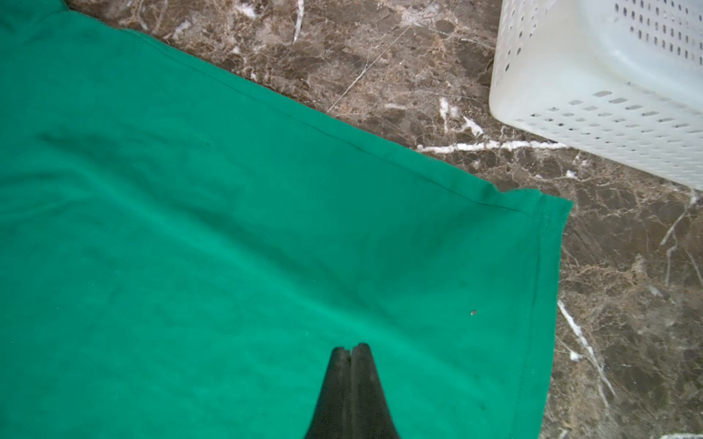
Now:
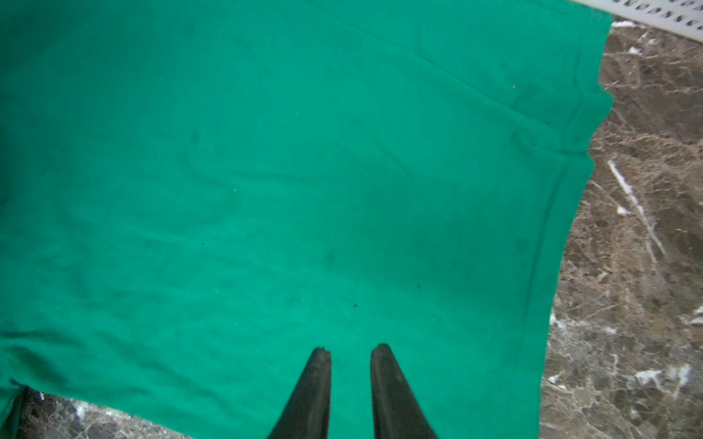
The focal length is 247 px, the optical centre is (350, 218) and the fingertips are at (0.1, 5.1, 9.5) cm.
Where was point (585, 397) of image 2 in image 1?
out of view
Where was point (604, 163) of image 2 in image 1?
[556, 306]
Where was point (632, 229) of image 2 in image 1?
[584, 374]
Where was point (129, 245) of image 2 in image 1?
out of view
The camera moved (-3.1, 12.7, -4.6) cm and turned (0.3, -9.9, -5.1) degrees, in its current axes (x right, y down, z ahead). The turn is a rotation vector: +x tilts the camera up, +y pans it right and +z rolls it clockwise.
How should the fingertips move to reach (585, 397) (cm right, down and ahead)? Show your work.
Match in image 1: out of view, so can't triangulate
Depth ≈ 19.4 cm
Right of the camera ≈ 18.6 cm
Down from the camera ≈ 13.2 cm
Offset = (right, down, depth) − fingertips = (18.6, 13.2, 19.4) − (0.1, 5.1, 9.5) = (18.5, 8.1, 9.9) cm
Between the fingers? no
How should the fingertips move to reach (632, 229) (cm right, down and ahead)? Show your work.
Match in image 1: (584, 374)
Lens distortion: small
Corrected for the turn = (584, 374) rotated by (-0.3, 9.9, 5.1) degrees = (663, 435)
Shift in y = 435 − 229 = 206 px
Pixels from centre = 435 − 218 = 217 px
Depth = (focal length × move down − pixels from centre × move ahead) / shift = (247 × 12.7 − 217 × (-4.6)) / 206 = (3136.9 − (-998.2)) / 206 = 4135.1 / 206 = 20.1 cm
Right of the camera ≈ 23.1 cm
Down from the camera ≈ 0.9 cm
Offset = (right, down, depth) − fingertips = (23.1, 0.9, 20.1) − (0.1, 5.1, 9.5) = (23.0, -4.2, 10.6) cm
Between the fingers? no
